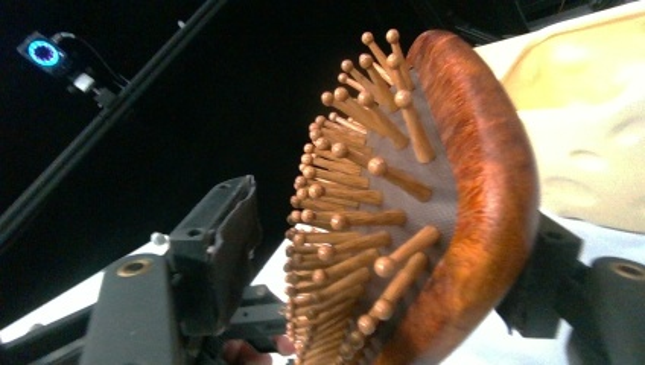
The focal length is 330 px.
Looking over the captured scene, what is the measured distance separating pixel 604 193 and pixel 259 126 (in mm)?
1043

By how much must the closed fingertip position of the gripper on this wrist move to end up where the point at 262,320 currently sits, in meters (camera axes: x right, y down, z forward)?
(-0.043, 0.072, 0.076)

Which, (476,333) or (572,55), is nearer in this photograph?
(572,55)

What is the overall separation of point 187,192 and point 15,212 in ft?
1.422

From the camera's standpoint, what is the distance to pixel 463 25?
1.169m

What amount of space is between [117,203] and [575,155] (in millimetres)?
1122

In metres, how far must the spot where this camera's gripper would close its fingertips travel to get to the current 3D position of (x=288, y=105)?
1.096

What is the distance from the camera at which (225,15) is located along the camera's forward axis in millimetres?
1007

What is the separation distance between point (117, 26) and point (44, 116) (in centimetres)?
31.4

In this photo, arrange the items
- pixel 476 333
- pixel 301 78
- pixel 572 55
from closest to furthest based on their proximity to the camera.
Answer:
pixel 572 55, pixel 476 333, pixel 301 78

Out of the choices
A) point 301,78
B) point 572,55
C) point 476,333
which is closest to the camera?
point 572,55

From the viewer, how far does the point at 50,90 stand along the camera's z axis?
88.2 centimetres

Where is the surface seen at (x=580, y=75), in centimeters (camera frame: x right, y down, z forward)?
(16.3, -6.7, 20.7)

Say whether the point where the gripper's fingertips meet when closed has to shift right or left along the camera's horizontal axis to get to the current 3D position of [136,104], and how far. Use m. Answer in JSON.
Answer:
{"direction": "left", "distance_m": 0.548}

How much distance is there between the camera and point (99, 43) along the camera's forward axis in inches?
35.59

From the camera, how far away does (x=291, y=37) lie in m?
1.117

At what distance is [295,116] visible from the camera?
1.182 m

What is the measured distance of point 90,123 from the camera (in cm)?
91.9

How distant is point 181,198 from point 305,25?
716 mm

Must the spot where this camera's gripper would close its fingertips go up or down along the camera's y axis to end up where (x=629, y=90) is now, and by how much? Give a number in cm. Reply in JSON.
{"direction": "up", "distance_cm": 4.7}

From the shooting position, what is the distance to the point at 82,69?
0.892 metres

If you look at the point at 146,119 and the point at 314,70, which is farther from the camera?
the point at 314,70

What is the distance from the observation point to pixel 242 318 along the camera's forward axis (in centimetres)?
19.2

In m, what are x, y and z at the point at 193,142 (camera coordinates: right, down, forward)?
(-0.410, -0.128, 1.060)

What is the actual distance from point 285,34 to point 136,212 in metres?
0.751

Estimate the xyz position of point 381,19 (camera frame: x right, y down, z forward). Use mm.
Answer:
(226, -624, 1259)

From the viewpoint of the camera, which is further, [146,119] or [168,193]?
[168,193]
